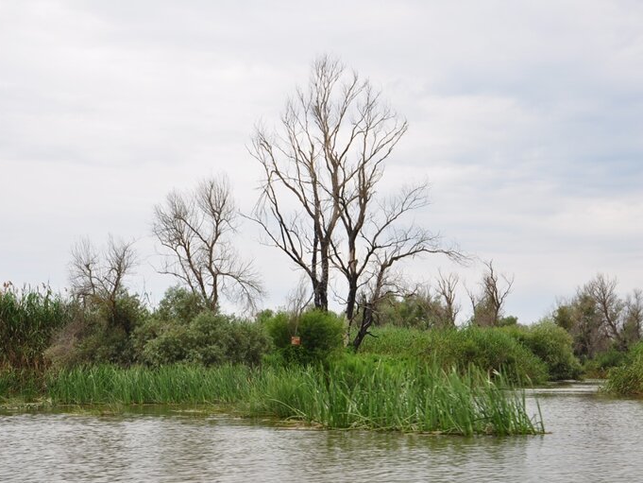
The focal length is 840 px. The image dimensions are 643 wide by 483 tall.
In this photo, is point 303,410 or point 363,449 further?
point 303,410

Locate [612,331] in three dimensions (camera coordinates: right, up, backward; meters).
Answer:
(21.14, -6.52, -61.14)

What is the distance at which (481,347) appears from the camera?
35.6m

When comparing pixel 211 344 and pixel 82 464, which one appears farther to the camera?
pixel 211 344

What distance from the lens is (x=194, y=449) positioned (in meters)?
13.3

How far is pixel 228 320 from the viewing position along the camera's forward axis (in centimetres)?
2858

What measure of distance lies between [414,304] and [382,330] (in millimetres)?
17295

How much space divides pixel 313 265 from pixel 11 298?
17756 mm

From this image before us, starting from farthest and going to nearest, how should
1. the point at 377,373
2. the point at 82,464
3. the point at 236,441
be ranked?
1. the point at 377,373
2. the point at 236,441
3. the point at 82,464

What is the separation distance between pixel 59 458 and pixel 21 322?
62.5 feet

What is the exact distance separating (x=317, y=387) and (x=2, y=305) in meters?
17.3

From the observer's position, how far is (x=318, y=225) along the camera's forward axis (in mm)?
44439

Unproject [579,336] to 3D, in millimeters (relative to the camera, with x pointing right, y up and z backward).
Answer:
(17955, -6644, -58597)

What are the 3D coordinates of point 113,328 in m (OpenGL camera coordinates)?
(-7.17, -3.00, -29.11)

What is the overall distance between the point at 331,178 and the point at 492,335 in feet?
43.4

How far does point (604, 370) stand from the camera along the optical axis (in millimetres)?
45267

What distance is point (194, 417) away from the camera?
1930 centimetres

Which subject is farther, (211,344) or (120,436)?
(211,344)

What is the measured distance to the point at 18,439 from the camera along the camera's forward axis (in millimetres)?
15082

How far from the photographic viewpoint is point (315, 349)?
28.3 meters

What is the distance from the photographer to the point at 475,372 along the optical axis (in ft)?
48.7

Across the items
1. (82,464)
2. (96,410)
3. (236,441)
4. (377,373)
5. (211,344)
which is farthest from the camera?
(211,344)

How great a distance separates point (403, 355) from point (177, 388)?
13.0 meters
